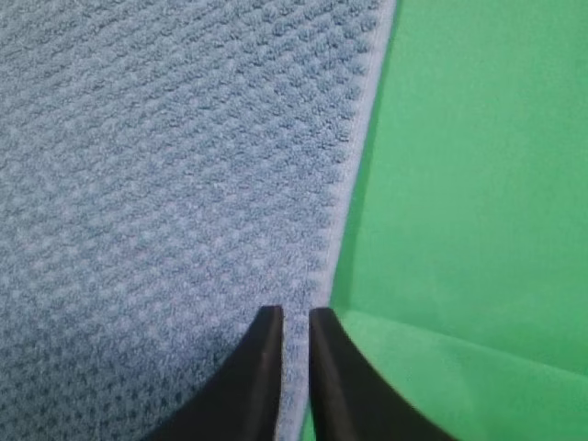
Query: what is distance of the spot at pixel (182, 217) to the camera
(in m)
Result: 0.192 meters
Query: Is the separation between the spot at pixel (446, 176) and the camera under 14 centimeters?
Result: Nope
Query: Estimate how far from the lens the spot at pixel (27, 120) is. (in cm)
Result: 19.9 centimeters
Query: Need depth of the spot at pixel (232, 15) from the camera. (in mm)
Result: 192 millimeters
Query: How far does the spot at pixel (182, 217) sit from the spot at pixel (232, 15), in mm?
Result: 88 millimeters
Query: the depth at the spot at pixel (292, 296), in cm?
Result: 18.7 centimeters
